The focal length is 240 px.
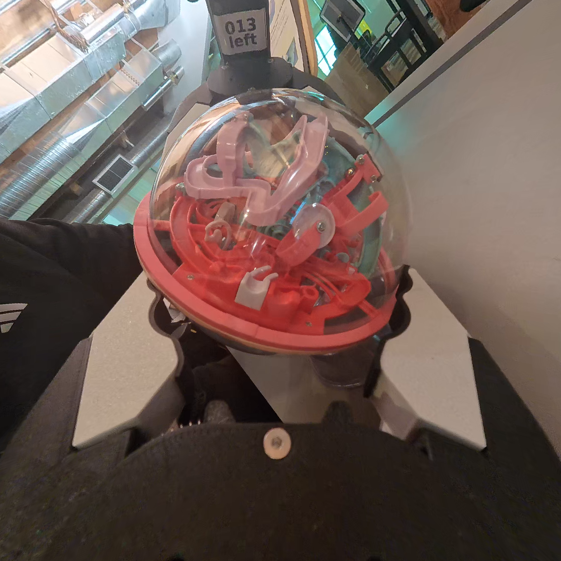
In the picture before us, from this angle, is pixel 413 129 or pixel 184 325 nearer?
pixel 413 129

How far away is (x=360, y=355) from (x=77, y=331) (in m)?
0.306

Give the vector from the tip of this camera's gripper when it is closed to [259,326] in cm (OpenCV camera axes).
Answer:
(-0.8, 3.2, -6.4)

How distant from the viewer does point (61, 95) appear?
239.0 cm

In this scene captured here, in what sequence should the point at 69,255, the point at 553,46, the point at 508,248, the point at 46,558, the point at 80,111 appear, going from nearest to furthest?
the point at 46,558 → the point at 508,248 → the point at 553,46 → the point at 69,255 → the point at 80,111

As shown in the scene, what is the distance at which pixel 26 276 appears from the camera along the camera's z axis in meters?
0.271

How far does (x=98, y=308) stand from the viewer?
0.308 m

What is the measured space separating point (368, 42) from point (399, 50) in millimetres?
1832

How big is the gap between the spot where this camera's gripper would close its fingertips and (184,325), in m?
0.447

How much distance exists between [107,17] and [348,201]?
148.97 inches

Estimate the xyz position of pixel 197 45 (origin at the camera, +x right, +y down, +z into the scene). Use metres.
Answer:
(-1.161, -3.286, 3.286)

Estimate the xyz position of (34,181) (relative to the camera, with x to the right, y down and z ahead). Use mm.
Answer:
(-2845, -1143, 2720)

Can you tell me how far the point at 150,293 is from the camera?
9.9 centimetres

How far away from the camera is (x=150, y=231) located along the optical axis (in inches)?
4.12

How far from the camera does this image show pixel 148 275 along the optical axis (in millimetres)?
97

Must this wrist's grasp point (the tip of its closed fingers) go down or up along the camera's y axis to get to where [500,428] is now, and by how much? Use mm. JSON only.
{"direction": "down", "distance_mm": 50}

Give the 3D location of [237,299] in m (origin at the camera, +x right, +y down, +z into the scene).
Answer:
(-0.017, 0.007, 0.091)

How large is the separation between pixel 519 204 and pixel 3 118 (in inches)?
138.28

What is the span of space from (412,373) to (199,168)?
0.366 feet

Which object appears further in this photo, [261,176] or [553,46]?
[553,46]

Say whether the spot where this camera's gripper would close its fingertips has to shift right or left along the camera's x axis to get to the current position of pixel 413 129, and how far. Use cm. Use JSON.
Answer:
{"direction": "right", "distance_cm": 19.7}

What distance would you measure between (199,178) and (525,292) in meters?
0.163

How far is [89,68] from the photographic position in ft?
8.076

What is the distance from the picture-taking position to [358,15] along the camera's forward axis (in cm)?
188.2

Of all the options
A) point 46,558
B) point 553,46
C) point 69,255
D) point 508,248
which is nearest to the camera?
point 46,558

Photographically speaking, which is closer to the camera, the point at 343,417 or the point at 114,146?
the point at 343,417

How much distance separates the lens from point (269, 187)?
100mm
